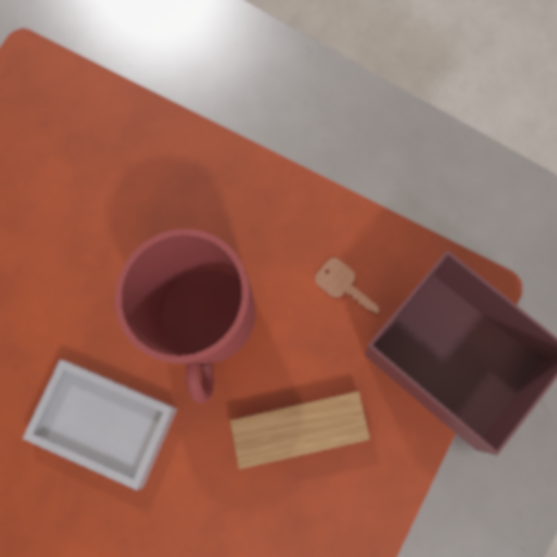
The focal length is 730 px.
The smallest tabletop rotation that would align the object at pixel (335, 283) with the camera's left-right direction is 40 degrees.
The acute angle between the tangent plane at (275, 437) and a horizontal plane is 0 degrees.
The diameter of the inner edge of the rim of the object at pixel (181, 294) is 9 cm.
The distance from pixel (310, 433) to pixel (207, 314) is 13 cm.
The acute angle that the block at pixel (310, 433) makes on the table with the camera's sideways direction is 12 degrees.
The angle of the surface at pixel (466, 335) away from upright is 90 degrees.
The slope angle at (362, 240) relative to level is 0 degrees.
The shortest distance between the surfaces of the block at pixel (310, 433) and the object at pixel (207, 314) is 3 cm.
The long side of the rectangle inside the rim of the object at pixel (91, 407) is 9 cm.
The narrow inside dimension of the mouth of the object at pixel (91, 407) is 5 cm.
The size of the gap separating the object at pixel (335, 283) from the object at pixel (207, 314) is 5 cm.
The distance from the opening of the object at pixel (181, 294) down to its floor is 10 cm.
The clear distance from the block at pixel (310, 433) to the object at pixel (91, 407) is 5 cm.
